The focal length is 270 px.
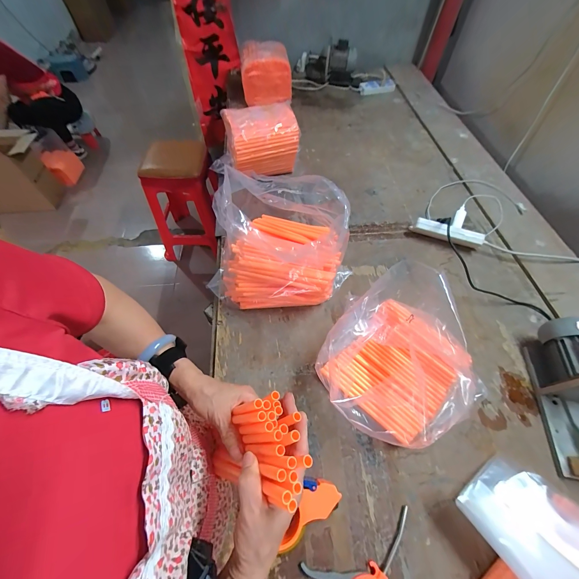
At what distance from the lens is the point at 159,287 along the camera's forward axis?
1605mm

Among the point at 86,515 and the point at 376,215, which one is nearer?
the point at 86,515

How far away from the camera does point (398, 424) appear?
511mm

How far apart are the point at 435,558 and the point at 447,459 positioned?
152 mm

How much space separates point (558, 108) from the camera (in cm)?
82.3

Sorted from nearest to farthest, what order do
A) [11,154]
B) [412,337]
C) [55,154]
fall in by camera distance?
[412,337] → [11,154] → [55,154]

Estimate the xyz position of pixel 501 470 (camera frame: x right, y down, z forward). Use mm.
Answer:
(378, 323, 474)

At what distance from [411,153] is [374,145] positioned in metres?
0.145

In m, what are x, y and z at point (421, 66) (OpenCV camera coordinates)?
(0.649, -1.096, 1.303)

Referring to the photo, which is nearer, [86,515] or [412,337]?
[86,515]

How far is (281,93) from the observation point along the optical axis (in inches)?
43.41

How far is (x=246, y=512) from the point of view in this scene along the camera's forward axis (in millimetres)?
246

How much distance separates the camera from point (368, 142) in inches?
41.76

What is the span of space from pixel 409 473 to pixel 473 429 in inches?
6.45

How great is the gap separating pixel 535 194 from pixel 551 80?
334 millimetres

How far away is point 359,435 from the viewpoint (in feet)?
1.713

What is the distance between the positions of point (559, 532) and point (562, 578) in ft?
0.183

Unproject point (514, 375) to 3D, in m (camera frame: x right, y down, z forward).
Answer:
(0.500, 0.191, 0.592)

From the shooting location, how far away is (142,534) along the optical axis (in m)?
0.179

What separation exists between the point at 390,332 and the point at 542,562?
1.256ft

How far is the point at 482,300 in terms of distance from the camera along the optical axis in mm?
687

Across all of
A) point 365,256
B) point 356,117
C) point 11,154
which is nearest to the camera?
point 365,256

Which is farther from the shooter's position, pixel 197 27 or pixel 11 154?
pixel 11 154
